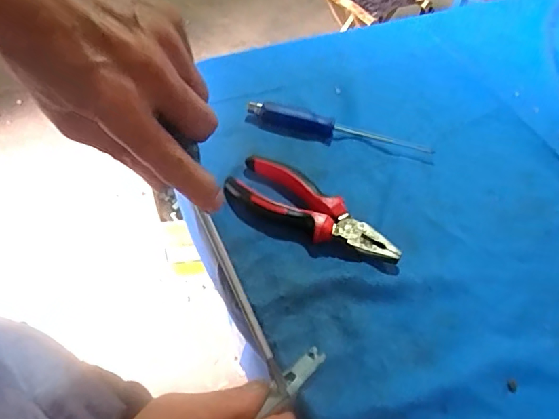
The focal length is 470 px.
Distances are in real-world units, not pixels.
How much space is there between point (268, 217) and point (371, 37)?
0.331 metres

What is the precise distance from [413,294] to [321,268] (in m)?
0.074

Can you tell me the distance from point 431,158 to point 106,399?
351 mm

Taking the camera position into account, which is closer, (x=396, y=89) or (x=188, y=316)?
(x=396, y=89)

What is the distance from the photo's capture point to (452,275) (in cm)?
37.1

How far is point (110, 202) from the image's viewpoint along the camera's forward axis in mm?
1208

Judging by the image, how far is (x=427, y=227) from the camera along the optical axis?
403mm

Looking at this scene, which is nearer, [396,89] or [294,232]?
[294,232]

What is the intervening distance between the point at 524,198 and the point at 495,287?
0.376ft

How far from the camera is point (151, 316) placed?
3.462ft

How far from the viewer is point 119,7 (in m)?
0.251

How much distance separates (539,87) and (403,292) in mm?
357

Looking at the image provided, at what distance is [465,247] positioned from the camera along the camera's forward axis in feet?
1.284

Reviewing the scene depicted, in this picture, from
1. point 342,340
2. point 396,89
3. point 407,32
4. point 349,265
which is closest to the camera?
point 342,340

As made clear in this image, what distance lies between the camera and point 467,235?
1.312 ft

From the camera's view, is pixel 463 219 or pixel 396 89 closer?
pixel 463 219

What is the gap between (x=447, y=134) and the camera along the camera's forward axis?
0.484 m

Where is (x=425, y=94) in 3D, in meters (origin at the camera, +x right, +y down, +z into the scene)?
(0.164, -0.130, 0.519)

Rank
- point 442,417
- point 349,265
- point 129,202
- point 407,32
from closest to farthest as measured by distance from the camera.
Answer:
point 442,417, point 349,265, point 407,32, point 129,202

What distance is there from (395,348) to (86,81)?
25.9 centimetres

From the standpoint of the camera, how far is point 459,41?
0.583 metres

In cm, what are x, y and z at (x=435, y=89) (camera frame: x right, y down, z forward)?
(17.7, -13.6, 52.3)

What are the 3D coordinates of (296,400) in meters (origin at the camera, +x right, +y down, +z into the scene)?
(0.011, 0.126, 0.308)
